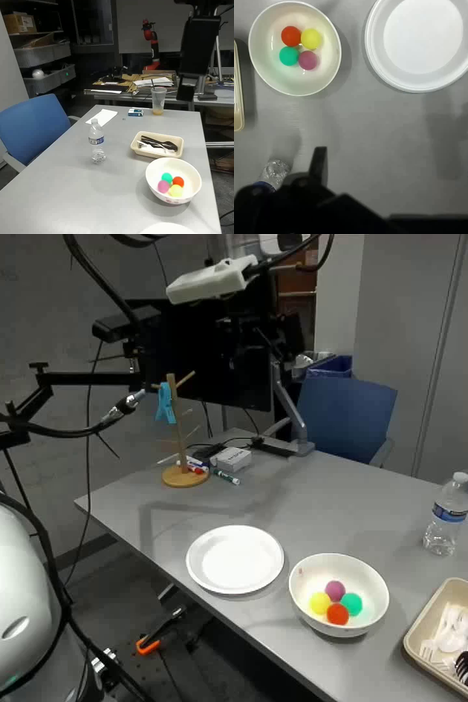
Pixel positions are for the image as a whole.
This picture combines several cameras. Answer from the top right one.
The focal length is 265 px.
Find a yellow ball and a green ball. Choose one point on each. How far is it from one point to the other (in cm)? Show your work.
Yellow ball: pixel (311, 38), depth ~ 51.2 cm
Green ball: pixel (289, 56), depth ~ 52.9 cm
Offset across the image ~ 5.5 cm
Depth offset = 52.9 - 51.2 = 1.7 cm
Total distance = sqrt(offset across the image**2 + depth offset**2) = sqrt(5.5**2 + 1.7**2) = 5.8 cm
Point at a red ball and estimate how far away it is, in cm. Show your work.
Position in the image: (290, 36)
Edges: (291, 26), (291, 46)
Size in the image = 46 - 26 = 20 px
True size ~ 3.9 cm
Depth = focal length * true size / size in the image = 265 * 3.9 / 20 = 51.7 cm
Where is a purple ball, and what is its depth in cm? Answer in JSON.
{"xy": [309, 60], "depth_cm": 53.1}
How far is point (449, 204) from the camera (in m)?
0.70
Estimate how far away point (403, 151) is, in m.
0.65
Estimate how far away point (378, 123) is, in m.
0.62
